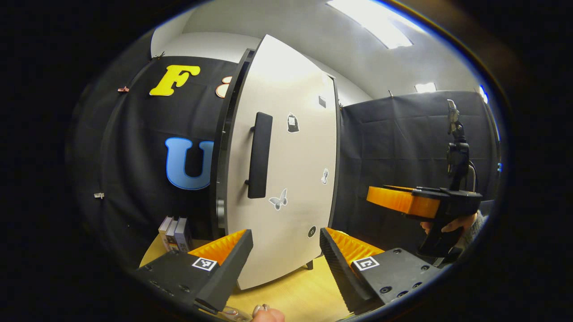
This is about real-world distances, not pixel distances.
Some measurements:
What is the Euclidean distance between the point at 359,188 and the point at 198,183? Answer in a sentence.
The direct distance between the point at 359,188 and the point at 198,183 works out to 132.2 cm.

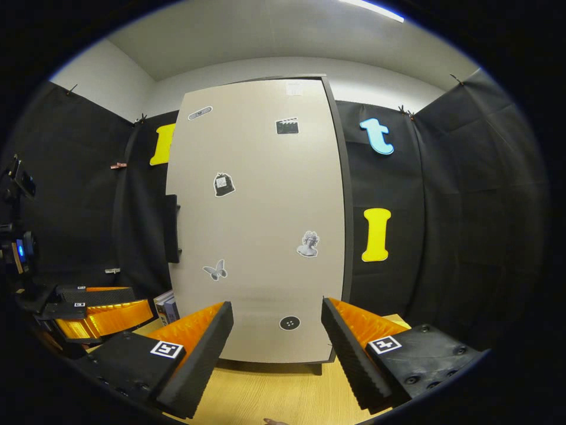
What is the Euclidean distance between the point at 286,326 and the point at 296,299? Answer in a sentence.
The direct distance between the point at 286,326 and the point at 296,299 works out to 6.7 cm.

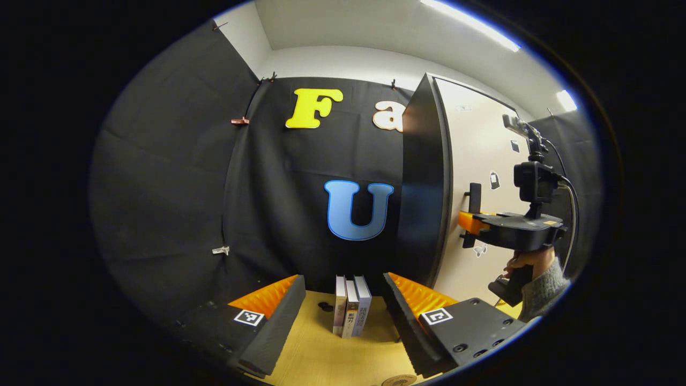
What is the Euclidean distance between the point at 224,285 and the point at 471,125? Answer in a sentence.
The direct distance between the point at 224,285 and the point at 471,125 works out to 121.1 cm.

